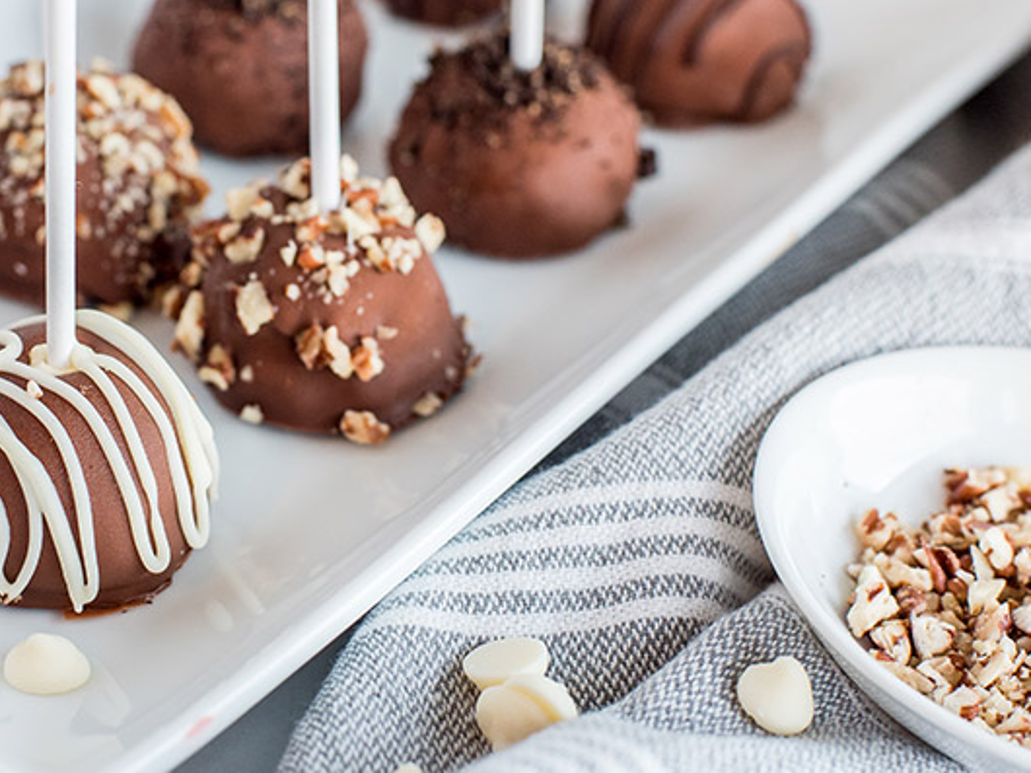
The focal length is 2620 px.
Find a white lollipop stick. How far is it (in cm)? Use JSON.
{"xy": [61, 121], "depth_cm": 33.9}
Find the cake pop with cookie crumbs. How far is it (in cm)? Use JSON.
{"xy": [520, 148], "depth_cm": 42.4}
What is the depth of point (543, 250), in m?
0.434
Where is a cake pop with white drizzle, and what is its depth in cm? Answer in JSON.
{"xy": [59, 413], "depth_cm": 34.6}
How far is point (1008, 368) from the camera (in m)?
0.379
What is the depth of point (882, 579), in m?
0.345
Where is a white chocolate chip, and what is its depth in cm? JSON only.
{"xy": [45, 666], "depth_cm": 33.7}
